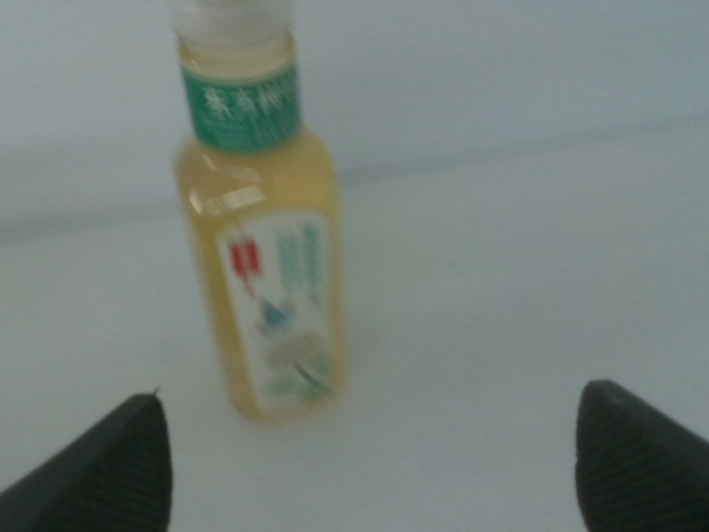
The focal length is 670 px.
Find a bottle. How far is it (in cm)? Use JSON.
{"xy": [256, 183], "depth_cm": 24.1}
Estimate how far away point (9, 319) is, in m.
0.389
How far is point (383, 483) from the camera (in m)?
0.311
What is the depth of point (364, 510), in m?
0.302
